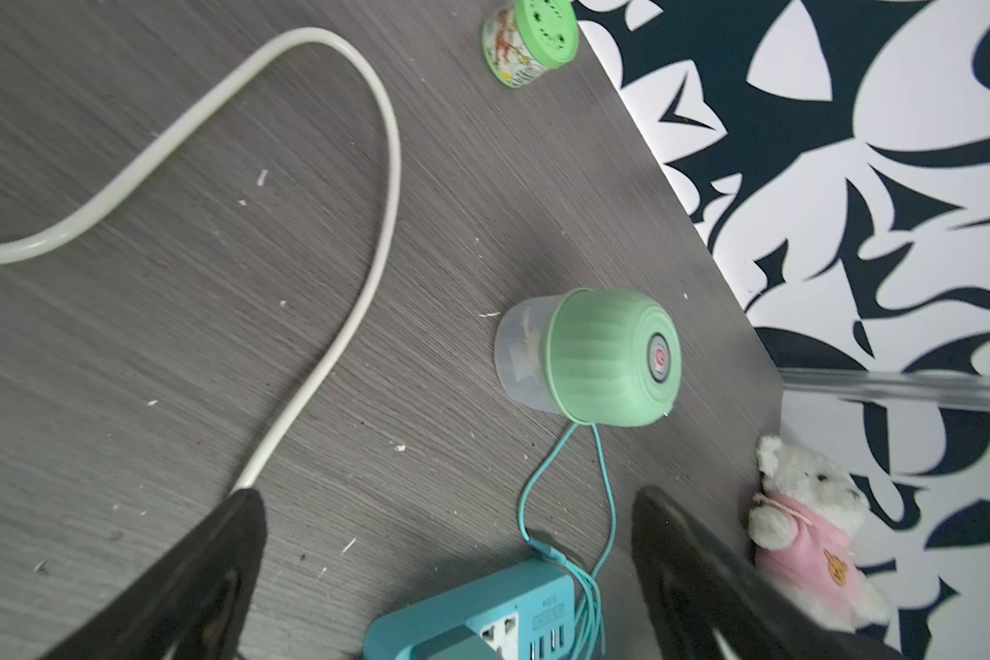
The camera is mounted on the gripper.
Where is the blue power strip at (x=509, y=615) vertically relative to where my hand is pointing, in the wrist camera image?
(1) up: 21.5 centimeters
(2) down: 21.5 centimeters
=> (2) down: 21.5 centimeters
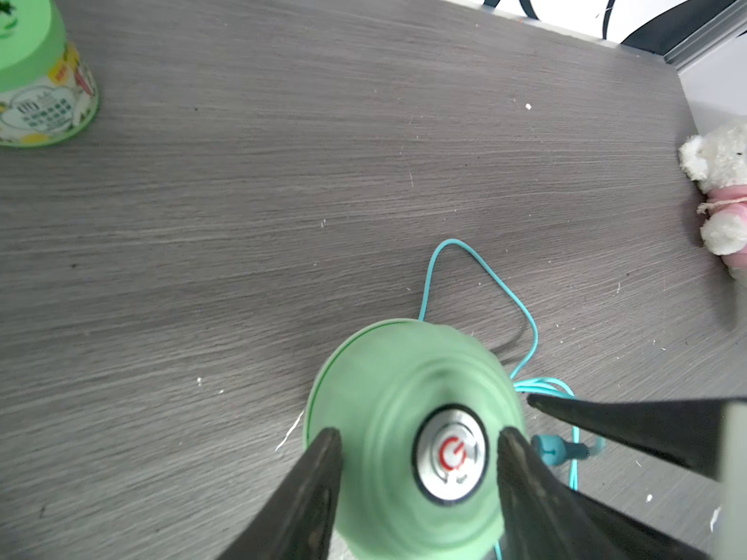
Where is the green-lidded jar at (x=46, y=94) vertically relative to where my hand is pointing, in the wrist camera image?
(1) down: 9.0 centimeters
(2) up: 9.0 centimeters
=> (2) up: 9.0 centimeters
